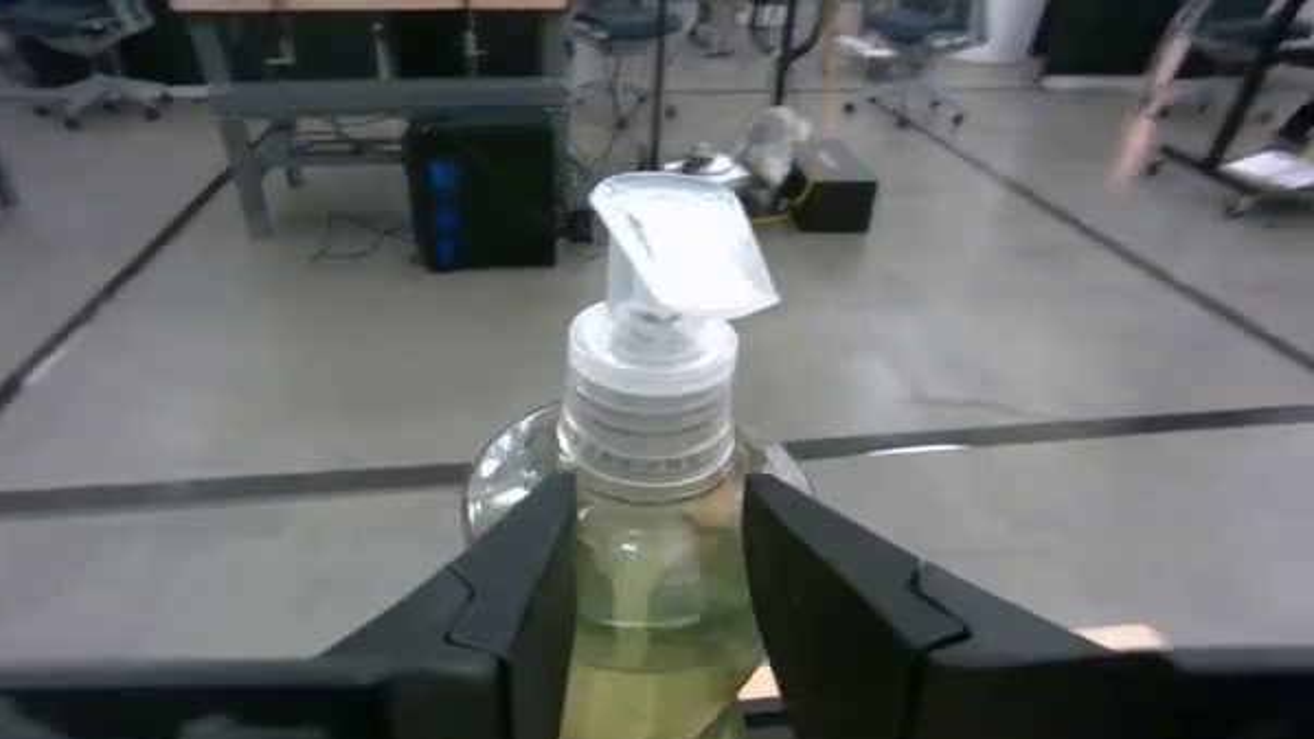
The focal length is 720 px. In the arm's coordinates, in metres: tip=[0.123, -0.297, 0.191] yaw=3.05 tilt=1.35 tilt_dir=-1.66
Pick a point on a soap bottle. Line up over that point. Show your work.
Soap bottle: at (652, 547)
Spot straight below the gripper: (677, 509)
Error right in the image ≈ -0.005 m
Error up in the image ≈ -0.004 m
Image right, in the arm's axes = (cos(yaw), sin(yaw)) = (cos(3.05), sin(3.05)) = (-0.996, 0.091)
Image up, in the arm's axes = (-sin(yaw), cos(yaw)) = (-0.091, -0.996)
Move = error right × image right + error up × image up = -0.005 × (-0.996, 0.091) + (-0.004) × (-0.091, -0.996) = (0.005, 0.004) m
Target = tip + move = (0.123, -0.297) + (0.005, 0.004) = (0.128, -0.293) m
Length of the move = √(0.005² + 0.004²) = 0.006 m
Already lined up (within 0.02 m)? 0.006 < 0.02, so yes
